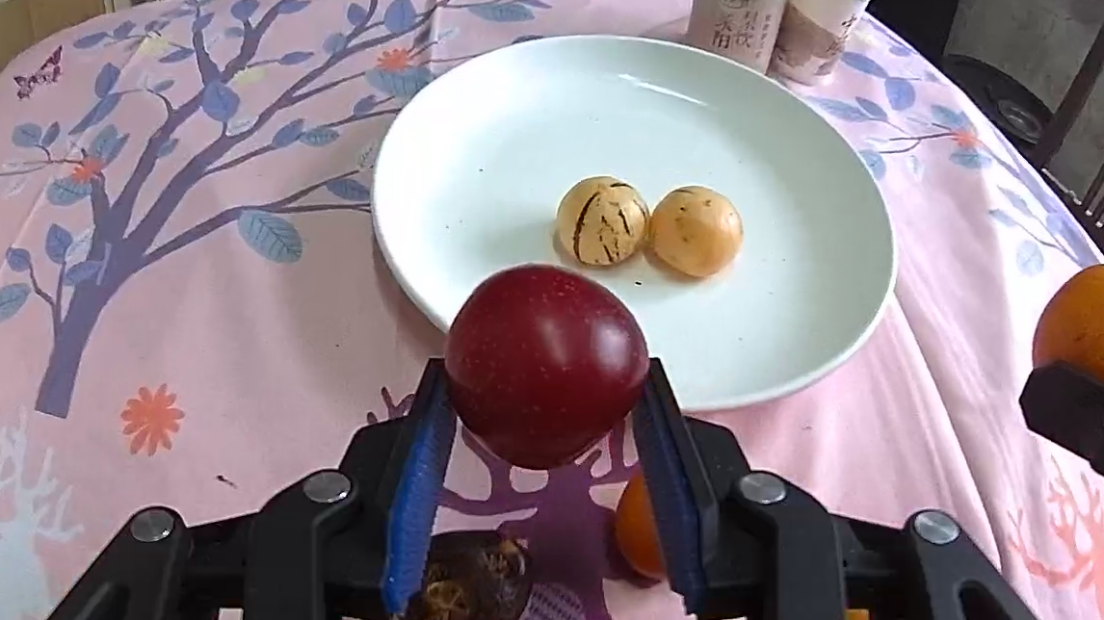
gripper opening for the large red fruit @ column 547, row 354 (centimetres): 3.5
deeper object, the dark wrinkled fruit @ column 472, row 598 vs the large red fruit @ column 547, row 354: dark wrinkled fruit
